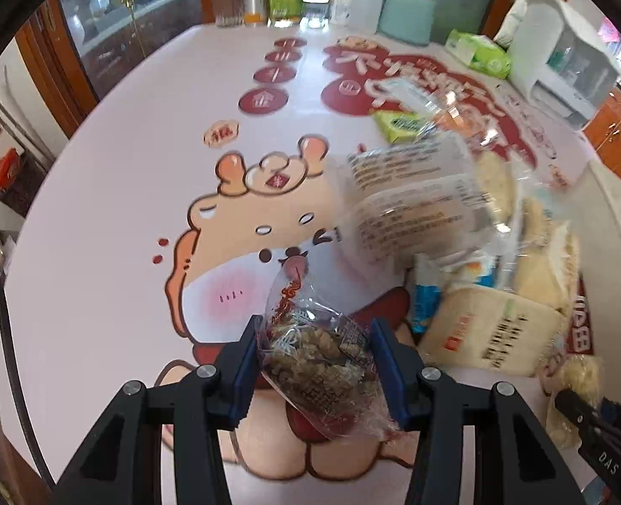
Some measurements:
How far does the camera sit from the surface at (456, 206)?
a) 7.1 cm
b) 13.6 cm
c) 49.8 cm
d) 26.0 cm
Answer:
b)
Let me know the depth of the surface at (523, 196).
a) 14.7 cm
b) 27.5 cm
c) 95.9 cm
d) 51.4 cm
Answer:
a)
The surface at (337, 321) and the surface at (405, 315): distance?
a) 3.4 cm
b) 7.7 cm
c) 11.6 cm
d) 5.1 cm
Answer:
b)
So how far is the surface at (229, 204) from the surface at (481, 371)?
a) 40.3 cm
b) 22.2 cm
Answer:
b)
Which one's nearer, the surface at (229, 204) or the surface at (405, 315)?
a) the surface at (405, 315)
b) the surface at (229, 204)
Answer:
a)
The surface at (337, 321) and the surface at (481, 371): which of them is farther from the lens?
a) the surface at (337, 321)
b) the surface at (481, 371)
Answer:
b)
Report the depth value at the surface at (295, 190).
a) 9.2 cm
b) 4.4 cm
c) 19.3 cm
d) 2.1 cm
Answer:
c)
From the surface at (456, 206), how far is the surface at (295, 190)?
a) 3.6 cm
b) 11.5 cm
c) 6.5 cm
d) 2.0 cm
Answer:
b)
